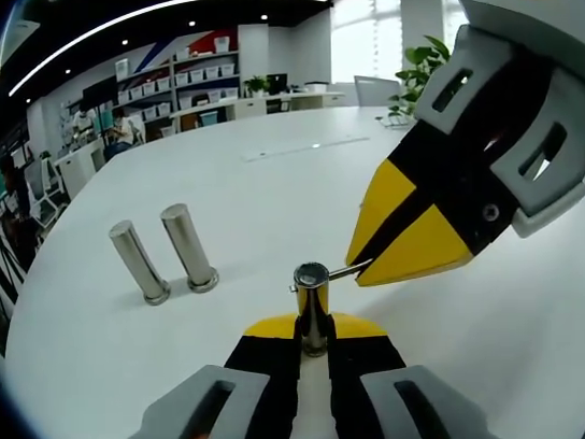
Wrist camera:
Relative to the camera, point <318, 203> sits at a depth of 0.253 m.
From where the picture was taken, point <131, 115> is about 3.659 m away.
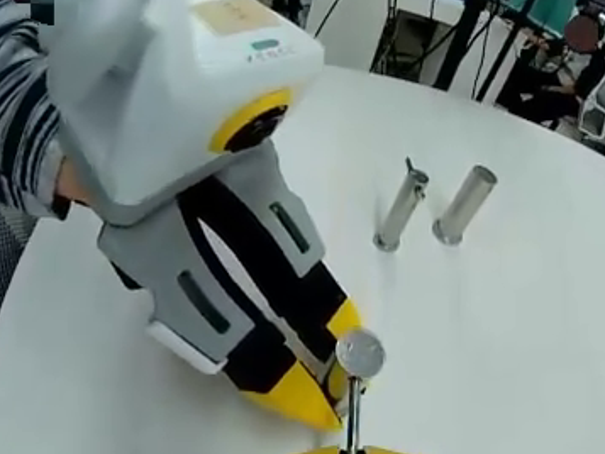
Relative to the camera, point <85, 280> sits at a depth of 0.197 m.
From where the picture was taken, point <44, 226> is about 0.222 m away.
